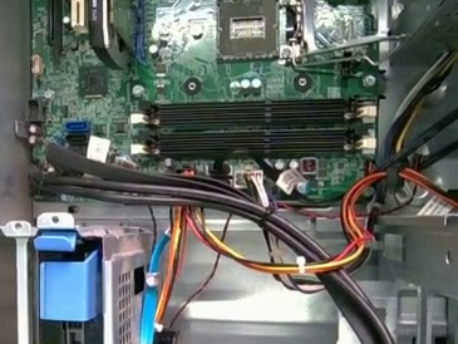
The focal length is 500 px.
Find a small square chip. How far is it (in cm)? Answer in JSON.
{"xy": [246, 21], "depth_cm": 33.8}
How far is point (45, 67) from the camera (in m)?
0.363
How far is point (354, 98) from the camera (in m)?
0.316
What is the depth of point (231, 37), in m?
0.340
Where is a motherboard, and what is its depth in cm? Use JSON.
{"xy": [218, 57], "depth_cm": 34.2}
